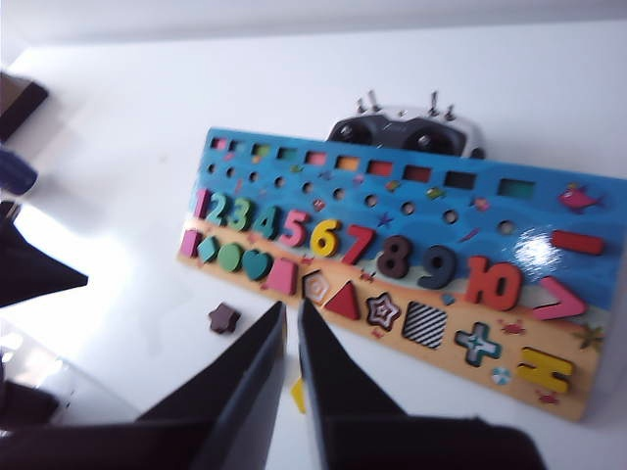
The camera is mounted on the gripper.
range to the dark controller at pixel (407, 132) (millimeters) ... 437
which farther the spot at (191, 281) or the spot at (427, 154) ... spot at (191, 281)
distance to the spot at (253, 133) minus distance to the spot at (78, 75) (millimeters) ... -404
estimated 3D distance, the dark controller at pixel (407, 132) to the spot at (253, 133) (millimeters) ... 177
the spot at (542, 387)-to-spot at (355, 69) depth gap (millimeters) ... 287
